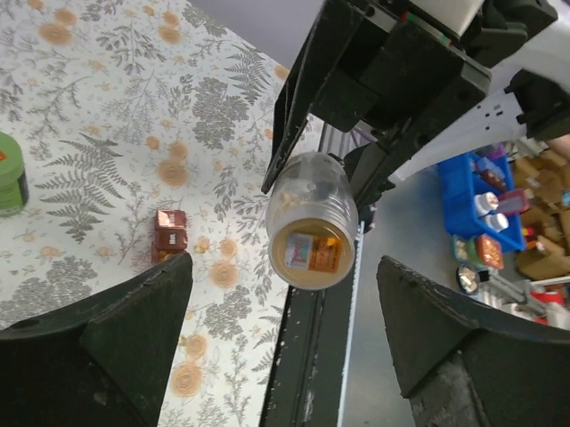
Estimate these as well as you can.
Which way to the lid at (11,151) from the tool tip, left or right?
Left, that's it.
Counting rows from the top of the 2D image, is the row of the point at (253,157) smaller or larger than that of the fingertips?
The row number is smaller for the point at (253,157).
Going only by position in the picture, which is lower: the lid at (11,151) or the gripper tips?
The gripper tips are lower in the picture.
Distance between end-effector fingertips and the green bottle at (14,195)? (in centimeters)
About 36.0 cm.
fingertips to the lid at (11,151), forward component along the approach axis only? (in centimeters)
17.7 cm from the fingertips.
